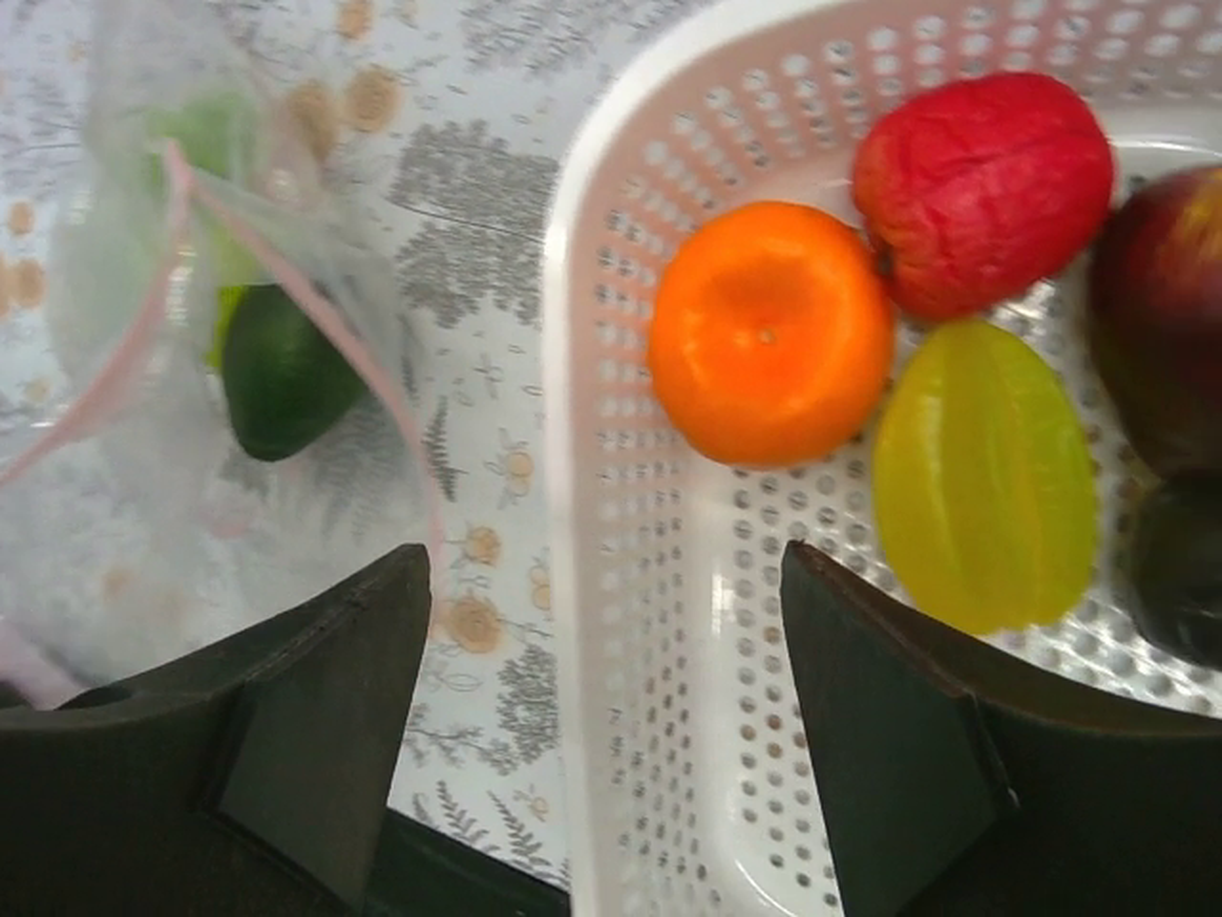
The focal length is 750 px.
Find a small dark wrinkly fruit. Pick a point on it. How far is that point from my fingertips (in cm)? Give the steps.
Where the fingertips would meet: pixel (604, 563), depth ~ 14.9 cm
Small dark wrinkly fruit: pixel (1177, 535), depth ~ 20.4 cm
Ahead = object depth - fingertip depth = 20.4 - 14.9 = 5.5 cm
Right of the fingertips ~ 15.7 cm
Down from the fingertips ~ 0.0 cm
Total distance = sqrt(ahead**2 + right**2 + down**2) = sqrt(5.5**2 + 15.7**2 + 0.0**2) = 16.6 cm
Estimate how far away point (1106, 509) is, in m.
0.245
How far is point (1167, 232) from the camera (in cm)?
18.0
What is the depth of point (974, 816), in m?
0.071
